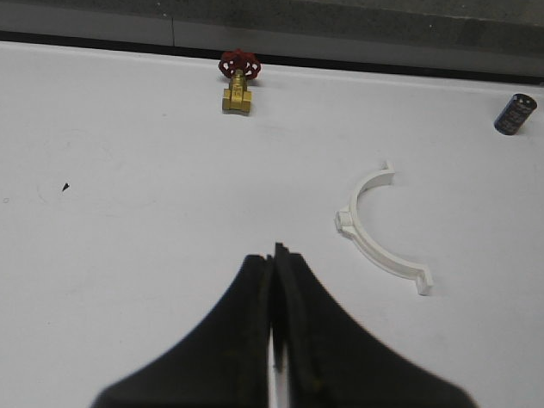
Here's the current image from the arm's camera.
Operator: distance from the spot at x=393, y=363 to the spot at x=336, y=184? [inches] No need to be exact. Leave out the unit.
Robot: 16
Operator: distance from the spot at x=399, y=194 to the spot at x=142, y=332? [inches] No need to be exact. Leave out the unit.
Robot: 12
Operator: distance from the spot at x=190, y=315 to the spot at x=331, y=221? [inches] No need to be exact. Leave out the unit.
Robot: 7
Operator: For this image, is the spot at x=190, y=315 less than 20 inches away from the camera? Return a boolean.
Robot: true
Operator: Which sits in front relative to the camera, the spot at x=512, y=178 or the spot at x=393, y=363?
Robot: spot at x=393, y=363
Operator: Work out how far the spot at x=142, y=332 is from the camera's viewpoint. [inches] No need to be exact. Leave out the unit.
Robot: 13
